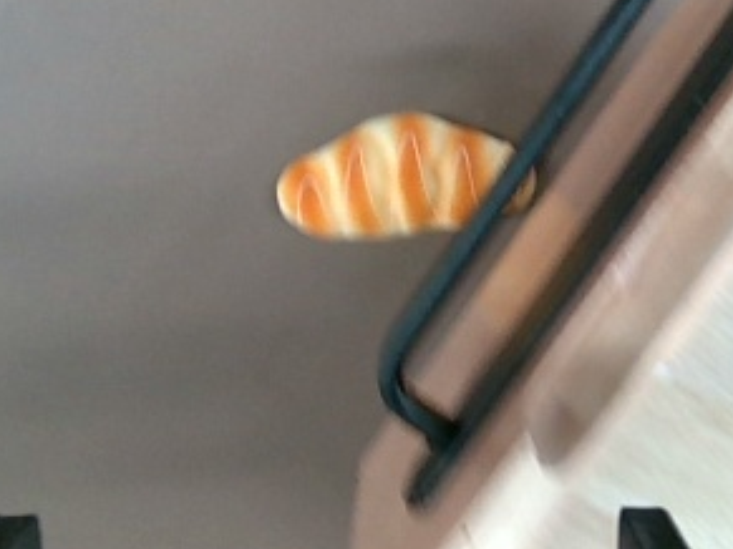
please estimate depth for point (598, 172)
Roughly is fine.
It's roughly 32 centimetres from the lens.
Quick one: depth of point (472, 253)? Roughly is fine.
Point (472, 253) sits about 27 centimetres away.
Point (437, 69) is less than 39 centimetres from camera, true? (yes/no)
no
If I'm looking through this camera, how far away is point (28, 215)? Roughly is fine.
Around 54 centimetres.
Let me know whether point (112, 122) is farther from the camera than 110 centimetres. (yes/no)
no
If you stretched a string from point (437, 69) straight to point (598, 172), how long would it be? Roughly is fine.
Close to 21 centimetres.
